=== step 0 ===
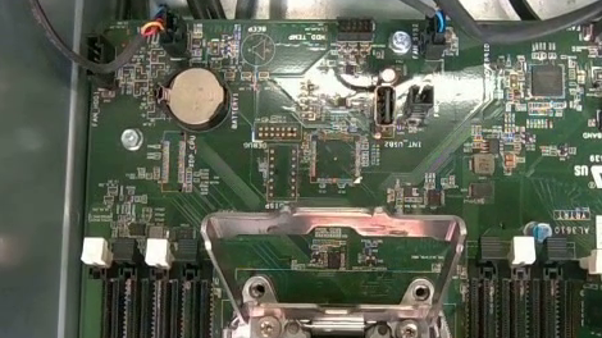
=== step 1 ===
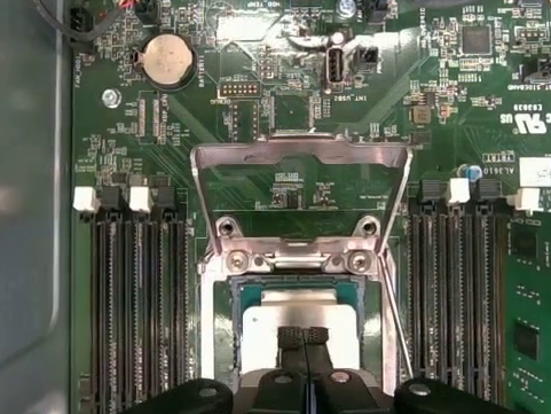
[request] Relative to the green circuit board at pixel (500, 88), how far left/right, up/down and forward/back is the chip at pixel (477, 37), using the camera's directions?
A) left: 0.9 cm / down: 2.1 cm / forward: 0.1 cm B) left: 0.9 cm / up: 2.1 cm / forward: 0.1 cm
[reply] B) left: 0.9 cm / up: 2.1 cm / forward: 0.1 cm
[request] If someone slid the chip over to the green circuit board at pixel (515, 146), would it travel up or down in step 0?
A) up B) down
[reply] B) down
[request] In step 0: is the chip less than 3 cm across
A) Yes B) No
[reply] A) Yes
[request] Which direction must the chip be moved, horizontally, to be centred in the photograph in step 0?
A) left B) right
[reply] A) left
